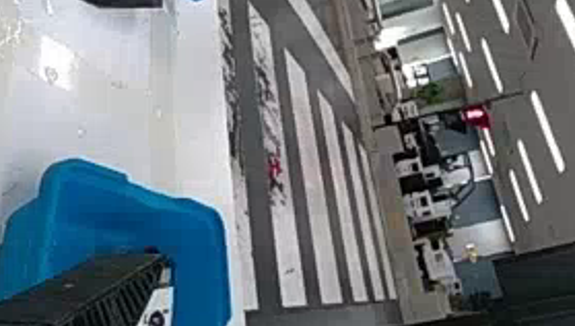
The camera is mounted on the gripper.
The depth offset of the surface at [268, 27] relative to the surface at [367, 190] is -247 cm.
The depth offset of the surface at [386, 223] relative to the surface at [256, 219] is 432 cm.
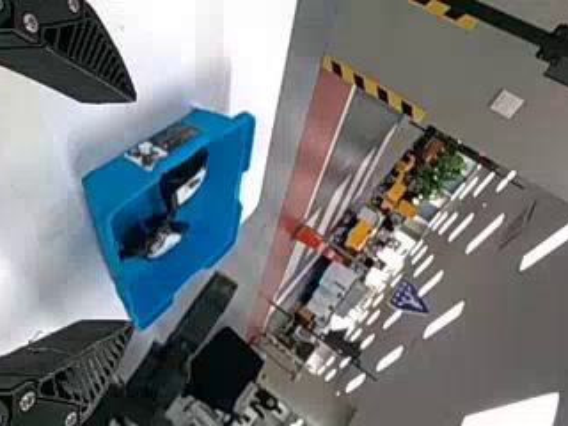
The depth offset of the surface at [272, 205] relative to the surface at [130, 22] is 338 cm.
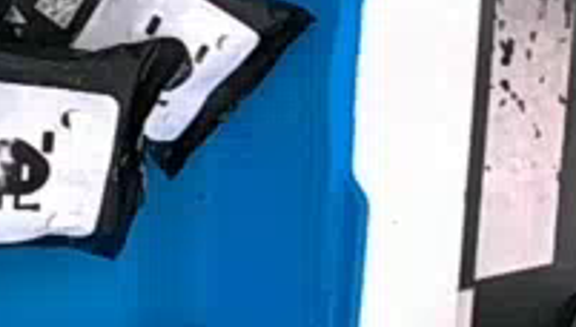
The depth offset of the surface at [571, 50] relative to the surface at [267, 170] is 177 cm.
